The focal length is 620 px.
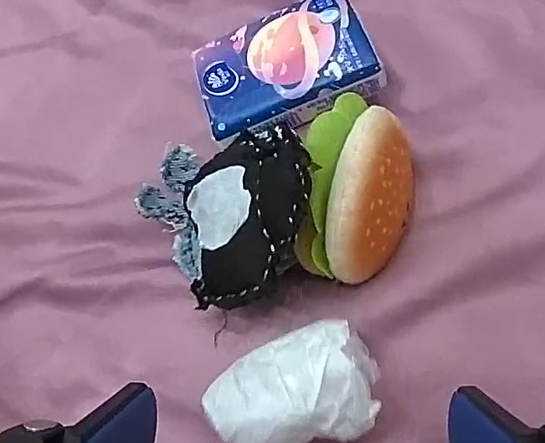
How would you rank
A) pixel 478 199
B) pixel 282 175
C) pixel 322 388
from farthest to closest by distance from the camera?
pixel 478 199, pixel 282 175, pixel 322 388

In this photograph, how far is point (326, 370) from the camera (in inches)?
6.40

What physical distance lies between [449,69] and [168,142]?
12.5cm

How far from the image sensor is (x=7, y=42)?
13.97 inches

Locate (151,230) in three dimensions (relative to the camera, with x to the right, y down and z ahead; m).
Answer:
(-0.049, 0.004, 0.251)

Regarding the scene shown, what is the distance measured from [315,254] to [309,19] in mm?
110

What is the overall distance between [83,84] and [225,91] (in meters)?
0.101

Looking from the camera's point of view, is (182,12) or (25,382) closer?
(25,382)

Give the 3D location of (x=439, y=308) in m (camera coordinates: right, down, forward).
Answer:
(0.055, 0.029, 0.200)

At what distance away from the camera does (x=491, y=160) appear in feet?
0.718

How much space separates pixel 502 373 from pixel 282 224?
84mm

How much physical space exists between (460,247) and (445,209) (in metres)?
0.016

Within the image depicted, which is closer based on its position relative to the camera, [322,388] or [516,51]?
[322,388]

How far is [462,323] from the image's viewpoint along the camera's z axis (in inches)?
7.68

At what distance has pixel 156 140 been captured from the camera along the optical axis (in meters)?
0.277

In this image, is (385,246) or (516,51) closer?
(385,246)

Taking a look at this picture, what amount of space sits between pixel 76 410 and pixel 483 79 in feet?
0.676

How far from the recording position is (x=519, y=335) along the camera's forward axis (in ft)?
0.617

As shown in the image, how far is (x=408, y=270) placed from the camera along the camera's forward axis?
209 mm

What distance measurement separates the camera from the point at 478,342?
19.1 centimetres

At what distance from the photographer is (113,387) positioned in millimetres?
223

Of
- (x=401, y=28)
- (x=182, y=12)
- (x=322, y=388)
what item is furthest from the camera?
(x=182, y=12)

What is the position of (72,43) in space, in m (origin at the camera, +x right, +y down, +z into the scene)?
(-0.113, -0.100, 0.330)
